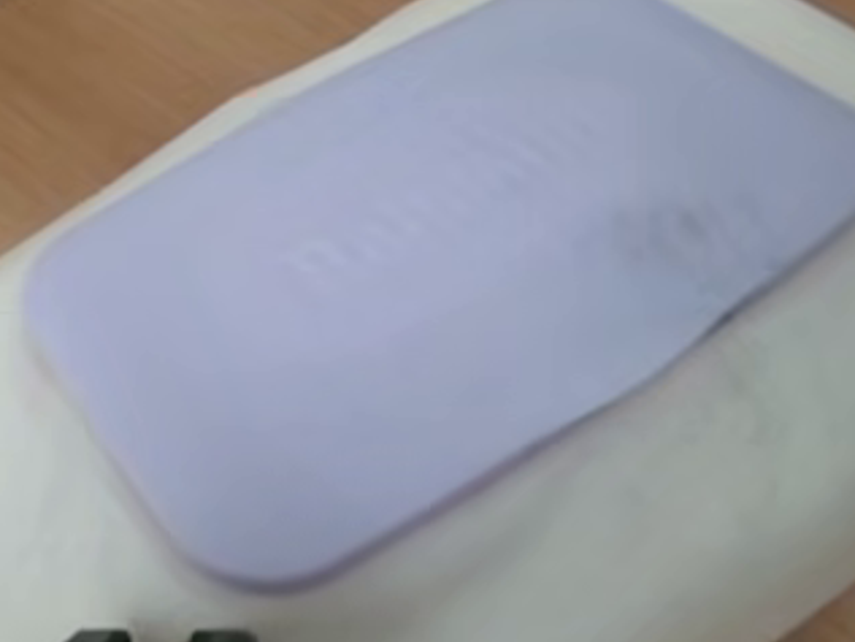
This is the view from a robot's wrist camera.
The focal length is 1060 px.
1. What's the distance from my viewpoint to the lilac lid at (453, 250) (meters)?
0.141 meters
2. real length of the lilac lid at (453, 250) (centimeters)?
10.8 centimeters
